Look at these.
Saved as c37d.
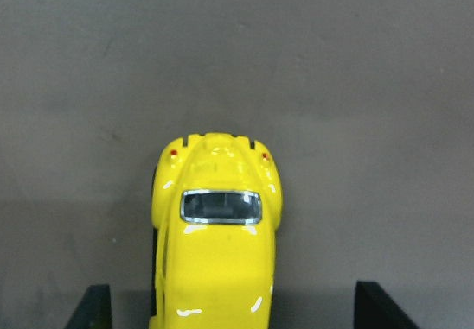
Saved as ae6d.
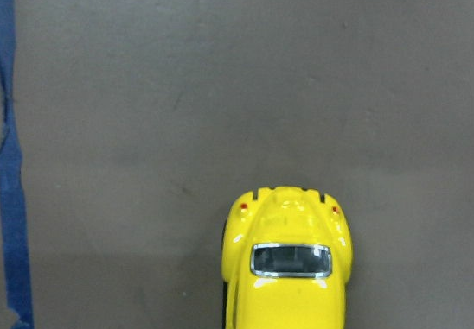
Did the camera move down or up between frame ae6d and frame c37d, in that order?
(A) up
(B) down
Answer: B
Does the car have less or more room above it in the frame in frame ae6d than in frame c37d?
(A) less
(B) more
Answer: B
